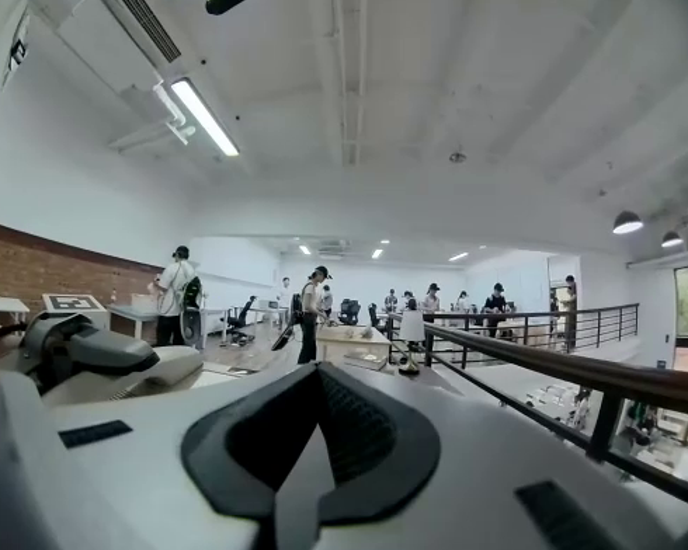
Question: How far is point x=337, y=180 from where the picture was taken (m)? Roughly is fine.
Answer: roughly 3.4 m

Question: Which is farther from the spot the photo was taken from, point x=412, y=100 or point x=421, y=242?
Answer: point x=421, y=242

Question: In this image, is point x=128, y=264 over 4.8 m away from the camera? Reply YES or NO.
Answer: NO

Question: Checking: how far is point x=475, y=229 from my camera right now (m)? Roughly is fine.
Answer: roughly 3.3 m

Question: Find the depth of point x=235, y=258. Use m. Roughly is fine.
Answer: roughly 5.1 m

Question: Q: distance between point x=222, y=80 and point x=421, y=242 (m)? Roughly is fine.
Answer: roughly 3.6 m

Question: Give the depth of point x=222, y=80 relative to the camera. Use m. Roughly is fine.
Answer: roughly 1.6 m

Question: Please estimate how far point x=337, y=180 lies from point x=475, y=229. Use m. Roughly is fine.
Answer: roughly 2.5 m

